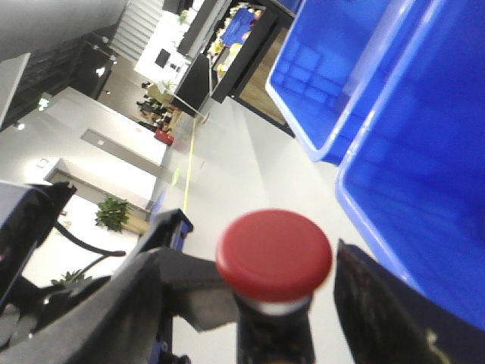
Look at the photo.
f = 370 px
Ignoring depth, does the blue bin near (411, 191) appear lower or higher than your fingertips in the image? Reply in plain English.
In the image, the blue bin near (411, 191) appears higher than the fingertips.
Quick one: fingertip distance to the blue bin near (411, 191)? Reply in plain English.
Straight-line range from the fingertips to the blue bin near (411, 191): 0.30 metres.
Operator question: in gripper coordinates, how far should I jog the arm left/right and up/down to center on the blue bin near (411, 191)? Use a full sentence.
In the gripper's frame, pointing the fingers straight at the blue bin near (411, 191) calls for a shift of 0.17 metres to the right and 0.07 metres down.
